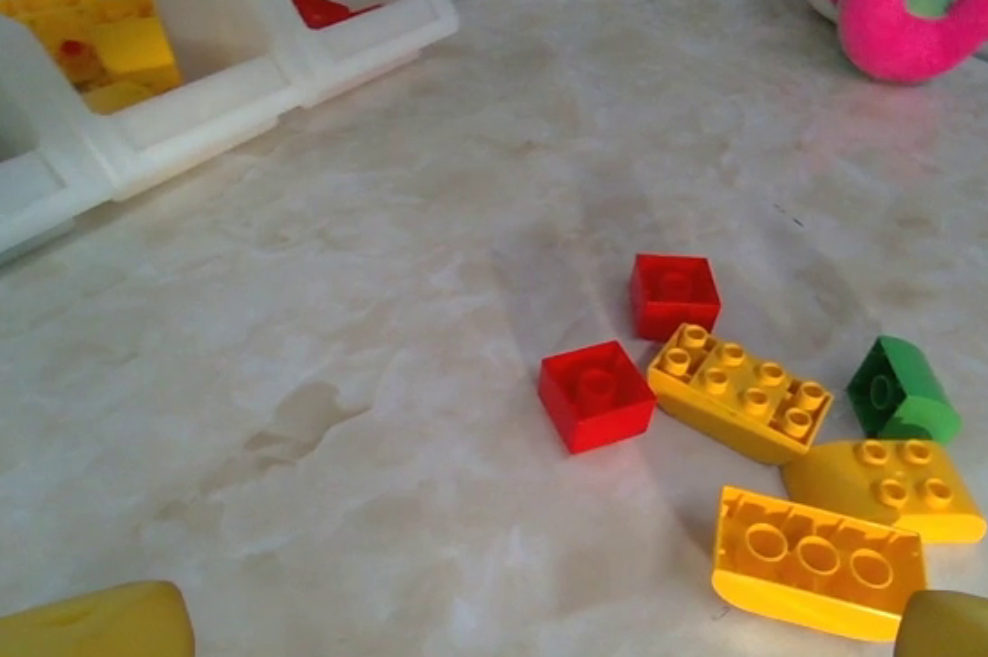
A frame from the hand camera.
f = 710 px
[request] Would an arrow drawn from the gripper pointing away from the small green brick seen at (x=896, y=394) aim to the left or right?
[reply] left
[request] Annotating this image, I draw a line starting at the gripper and ending at the small green brick seen at (x=896, y=394). Does it head right or left?
[reply] right
